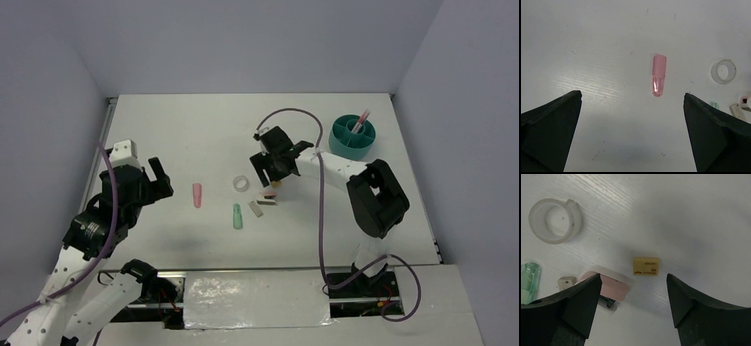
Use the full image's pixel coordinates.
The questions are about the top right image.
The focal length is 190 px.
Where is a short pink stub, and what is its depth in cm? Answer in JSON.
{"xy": [659, 75], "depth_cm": 38.3}
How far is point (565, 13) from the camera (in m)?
0.38
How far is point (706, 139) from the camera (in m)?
0.10
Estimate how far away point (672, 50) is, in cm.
40.8
